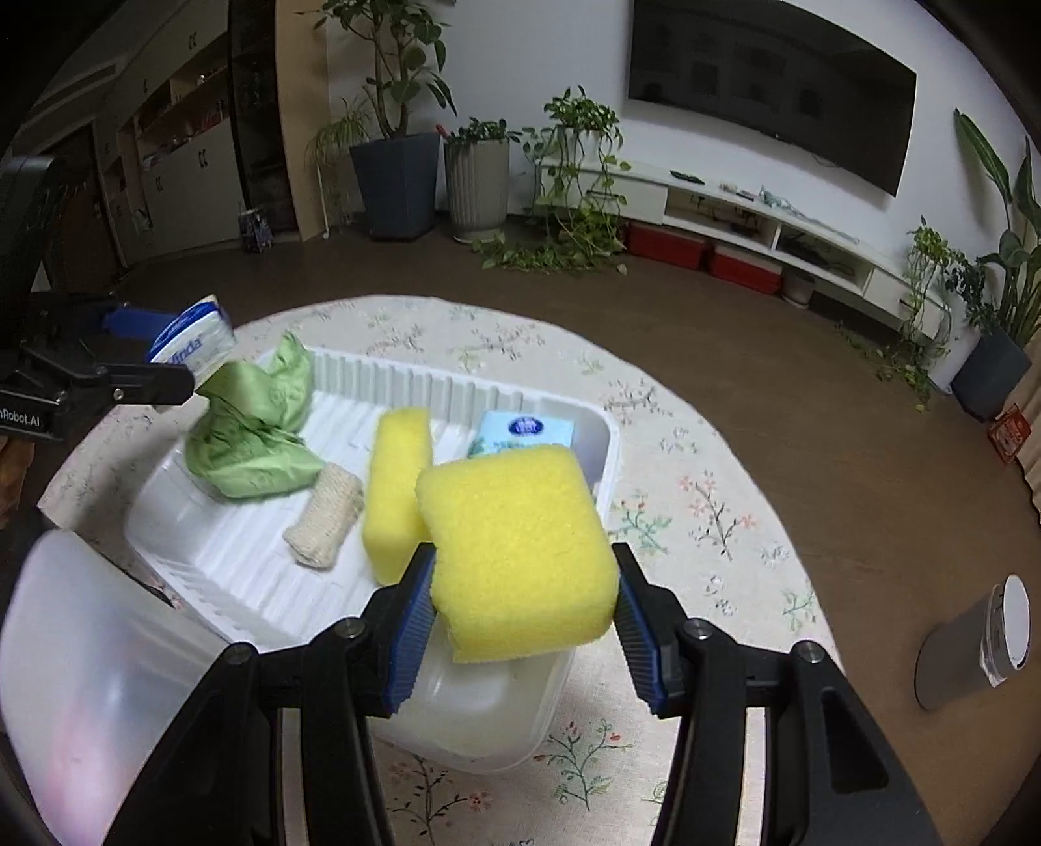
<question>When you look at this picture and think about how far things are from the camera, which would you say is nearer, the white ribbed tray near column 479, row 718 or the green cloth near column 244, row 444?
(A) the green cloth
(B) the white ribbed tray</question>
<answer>B</answer>
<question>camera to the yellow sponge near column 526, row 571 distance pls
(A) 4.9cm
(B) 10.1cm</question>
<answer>B</answer>
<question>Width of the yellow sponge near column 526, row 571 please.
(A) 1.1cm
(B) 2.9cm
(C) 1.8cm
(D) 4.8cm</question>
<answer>D</answer>
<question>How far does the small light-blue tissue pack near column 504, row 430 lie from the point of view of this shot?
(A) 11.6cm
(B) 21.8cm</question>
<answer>B</answer>
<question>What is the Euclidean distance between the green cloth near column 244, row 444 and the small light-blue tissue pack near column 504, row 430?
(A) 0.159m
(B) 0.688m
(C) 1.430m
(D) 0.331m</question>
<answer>A</answer>
